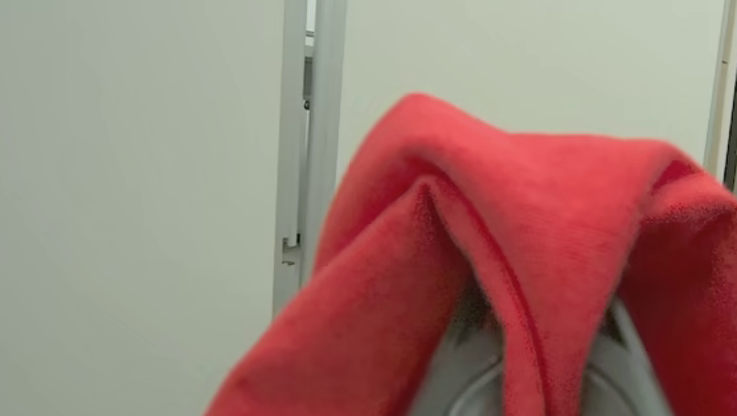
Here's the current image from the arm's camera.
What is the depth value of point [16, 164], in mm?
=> 739 mm
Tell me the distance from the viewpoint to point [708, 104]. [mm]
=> 1374 mm
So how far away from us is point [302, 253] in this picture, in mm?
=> 925 mm
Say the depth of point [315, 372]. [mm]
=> 88 mm
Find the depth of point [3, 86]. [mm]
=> 722 mm
